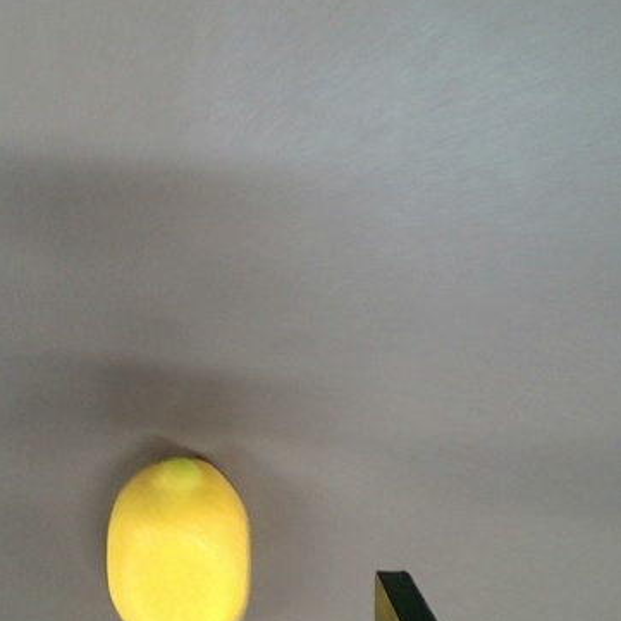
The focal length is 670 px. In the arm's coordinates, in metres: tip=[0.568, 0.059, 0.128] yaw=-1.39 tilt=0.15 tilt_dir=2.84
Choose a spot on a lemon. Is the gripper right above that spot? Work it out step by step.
Lemon: pixel (178, 559)
Going straight down, the gripper lands at: (216, 403)
Gap right in the image ≈ -0.013 m
Gap up in the image ≈ -0.048 m
Image right, in the arm's axes = (cos(yaw), sin(yaw)) = (cos(-1.39), sin(-1.39)) = (0.180, -0.984)
Image up, in the arm's axes = (-sin(yaw), cos(yaw)) = (0.984, 0.180)
Move = gap right × image right + gap up × image up = -0.013 × (0.180, -0.984) + (-0.048) × (0.984, 0.180) = (-0.050, 0.004) m
New position = tip + move = (0.568, 0.059) + (-0.050, 0.004) = (0.518, 0.063) m
Length of the move = √((-0.050)² + 0.004²) = 0.050 m
Lined up (within 0.02 m)? 0.050 ≥ 0.02, so no
